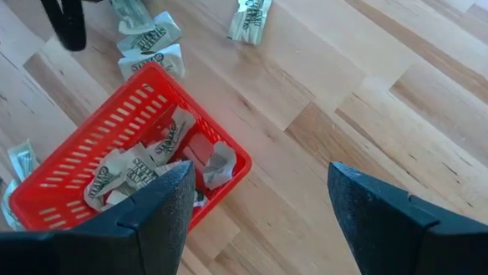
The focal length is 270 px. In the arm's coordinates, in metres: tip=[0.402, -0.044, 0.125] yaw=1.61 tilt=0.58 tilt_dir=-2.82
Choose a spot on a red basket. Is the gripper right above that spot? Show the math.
Red basket: at (49, 207)
Going straight down, the gripper lands at: (277, 175)
Offset right in the image ~ -0.180 m
Offset up in the image ~ -0.027 m
Image right, in the arm's axes = (cos(yaw), sin(yaw)) = (cos(1.61), sin(1.61)) = (-0.039, 0.999)
Image up, in the arm's axes = (-sin(yaw), cos(yaw)) = (-0.999, -0.039)
Move = offset right * image right + offset up * image up = -0.180 * (-0.039, 0.999) + (-0.027) * (-0.999, -0.039) = (0.034, -0.179) m
Target = tip + move = (0.402, -0.044) + (0.034, -0.179) = (0.436, -0.223) m
Length of the move = sqrt(0.034**2 + (-0.179)**2) = 0.182 m
Lined up (within 0.02 m)? 0.182 >= 0.02, so no
